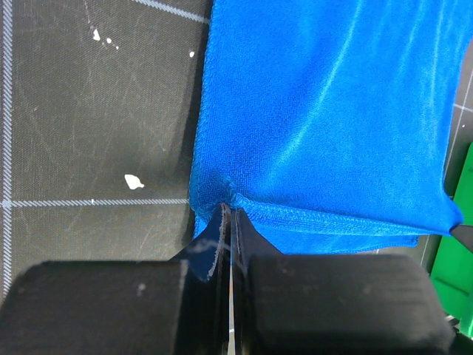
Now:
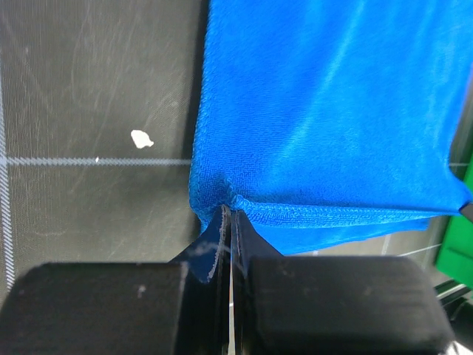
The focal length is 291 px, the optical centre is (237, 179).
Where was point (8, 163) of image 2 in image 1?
[12, 206]
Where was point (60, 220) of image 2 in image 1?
[57, 256]
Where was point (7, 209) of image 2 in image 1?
[9, 247]
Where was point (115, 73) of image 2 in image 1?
[111, 125]
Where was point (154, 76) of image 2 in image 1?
[147, 127]
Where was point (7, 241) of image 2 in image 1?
[6, 276]
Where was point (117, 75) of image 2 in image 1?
[113, 127]
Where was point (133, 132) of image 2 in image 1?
[126, 175]
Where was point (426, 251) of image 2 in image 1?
hidden
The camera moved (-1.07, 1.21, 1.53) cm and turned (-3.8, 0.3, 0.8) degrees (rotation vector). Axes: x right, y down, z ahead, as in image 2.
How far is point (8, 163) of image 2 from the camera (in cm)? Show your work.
Match in image 1: (12, 206)
Lens distortion: small
Without the rotation = (12, 206) rotated by (3.8, -0.3, -0.8) degrees = (11, 190)
Parallax in y = 190 − 163 = 27 px
Pixels from centre = 190 − 179 = 11 px
Depth = (focal length × move down − pixels from centre × move ahead) ÷ parallax = (291 × 1.21 − 11 × 1.53) ÷ 27 = (352.11 − 16.83) ÷ 27 = 335.28 ÷ 27 = 12.4 cm
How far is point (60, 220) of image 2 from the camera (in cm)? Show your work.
Match in image 1: (57, 256)
Lens distortion: small
Without the rotation = (57, 256) rotated by (3.8, -0.3, -0.8) degrees = (59, 238)
Parallax in y = 238 − 220 = 18 px
Pixels from centre = 238 − 179 = 59 px
Depth = (focal length × move down − pixels from centre × move ahead) ÷ parallax = (291 × 1.21 − 59 × 1.53) ÷ 18 = (352.11 − 90.27) ÷ 18 = 261.84 ÷ 18 = 14.5 cm
